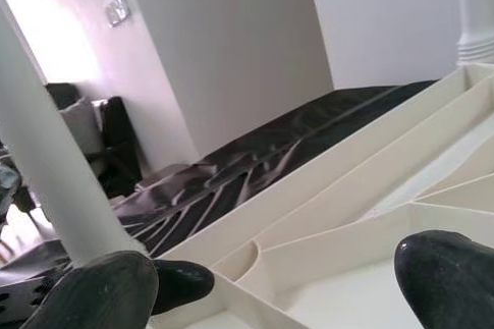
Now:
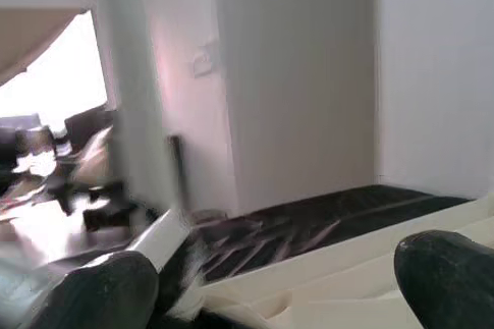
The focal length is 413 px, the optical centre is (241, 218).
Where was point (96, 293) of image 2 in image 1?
on the gripper
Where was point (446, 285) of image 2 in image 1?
on the gripper
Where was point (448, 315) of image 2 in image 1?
on the gripper
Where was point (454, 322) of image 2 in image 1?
on the gripper
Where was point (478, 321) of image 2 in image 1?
on the gripper
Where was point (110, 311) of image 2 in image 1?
on the gripper
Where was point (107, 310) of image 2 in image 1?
on the gripper
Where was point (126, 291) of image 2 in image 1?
on the gripper
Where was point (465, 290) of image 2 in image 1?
on the gripper
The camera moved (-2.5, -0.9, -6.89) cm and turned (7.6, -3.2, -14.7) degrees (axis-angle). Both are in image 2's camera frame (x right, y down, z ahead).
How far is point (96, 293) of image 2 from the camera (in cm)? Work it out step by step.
Match in image 1: it moves with the camera, so can't triangulate
Depth ≈ 7.2 cm
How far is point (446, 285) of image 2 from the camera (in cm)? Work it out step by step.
Match in image 1: it moves with the camera, so can't triangulate
Depth ≈ 7.9 cm
